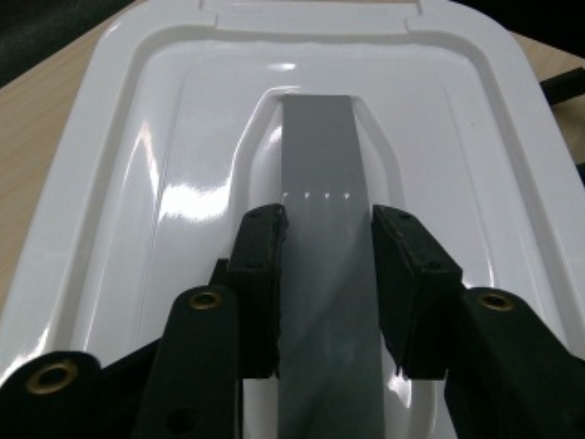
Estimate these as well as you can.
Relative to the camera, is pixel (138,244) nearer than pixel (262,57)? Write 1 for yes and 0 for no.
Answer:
1
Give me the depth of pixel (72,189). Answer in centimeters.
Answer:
Along the camera's viewing axis, pixel (72,189) is 11.0 cm out.
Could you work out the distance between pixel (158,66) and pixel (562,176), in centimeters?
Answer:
Measured point to point, pixel (158,66) and pixel (562,176) are 14.4 cm apart.
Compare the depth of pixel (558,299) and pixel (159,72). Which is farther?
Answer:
Comparing how far pixel (558,299) and pixel (159,72) are from the camera, the farther is pixel (159,72).
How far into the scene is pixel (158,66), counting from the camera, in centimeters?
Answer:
The camera depth at pixel (158,66) is 15.4 cm.
